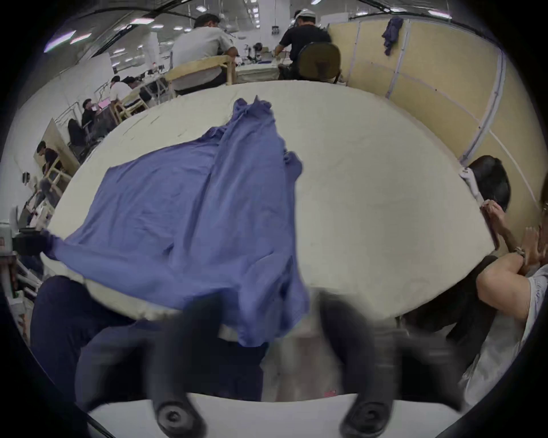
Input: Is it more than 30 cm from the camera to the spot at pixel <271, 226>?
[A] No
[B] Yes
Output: A
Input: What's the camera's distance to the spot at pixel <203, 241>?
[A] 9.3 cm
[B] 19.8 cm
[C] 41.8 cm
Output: B
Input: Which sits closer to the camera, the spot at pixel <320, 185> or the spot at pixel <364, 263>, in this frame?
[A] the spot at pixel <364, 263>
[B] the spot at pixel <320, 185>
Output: A
